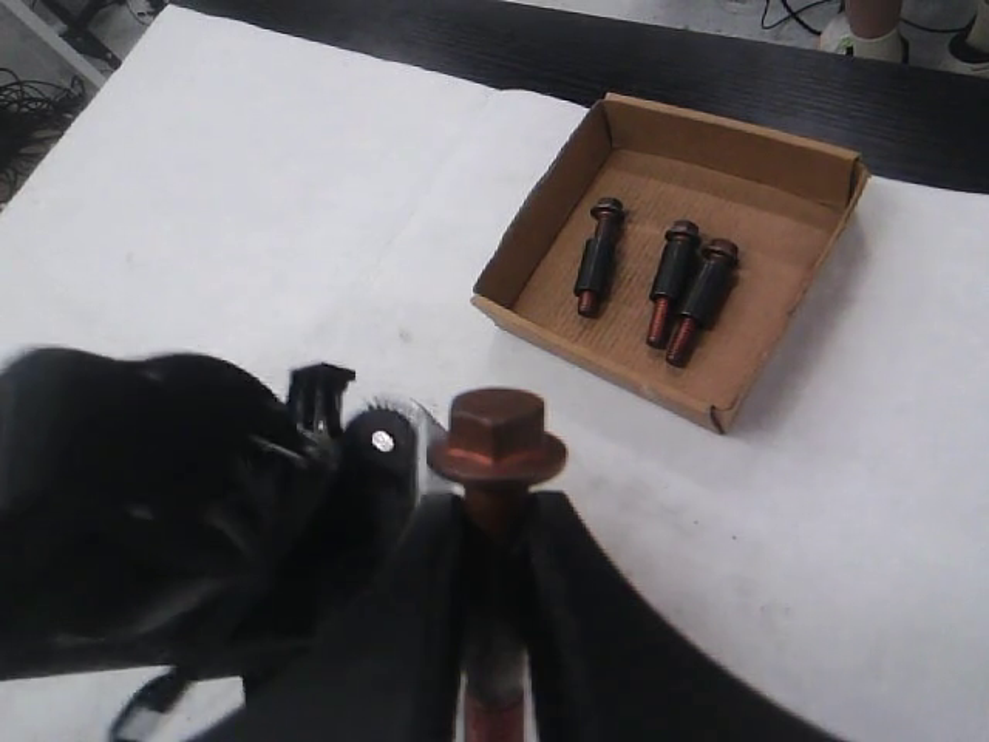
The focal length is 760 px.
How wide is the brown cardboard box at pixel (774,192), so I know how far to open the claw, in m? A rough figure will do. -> Approx. 0.16 metres.
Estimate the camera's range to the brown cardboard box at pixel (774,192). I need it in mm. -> Approx. 429 millimetres.
